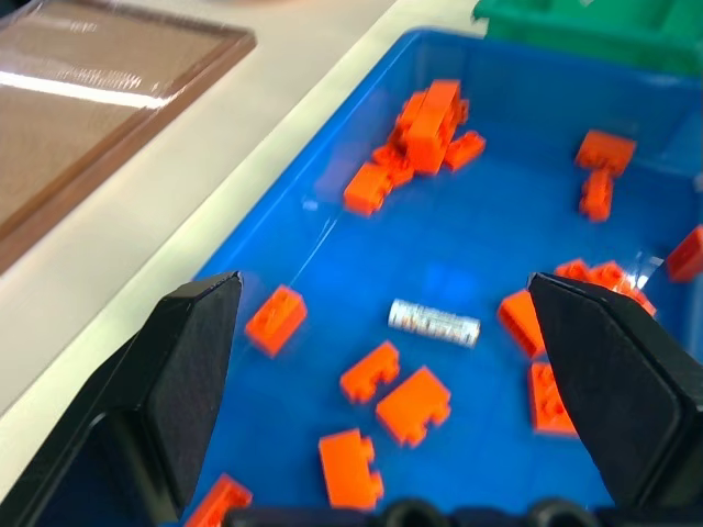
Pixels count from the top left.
Find the depth of the point at <233, 43>. It's roughly 40.5 centimetres from the lens.
Which would the camera see as farther away: the point at <166, 31> or the point at <438, 391>? The point at <166, 31> is the farther one.
How far does the point at <461, 240> lie from the point of view of this shot? The camera is 26.0 centimetres from the point at <461, 240>.
What's the range from the camera to the point at <506, 344>? It's roughly 22.0 centimetres from the lens.
The point at <42, 326> — depth? Maybe 24.5 centimetres.
From the camera, how far is the point at <355, 120>? Looks like 25.6 centimetres.
How far apart are the point at <506, 344> and the point at <355, 120> in real space, point to point? About 15.2 centimetres, straight-line.
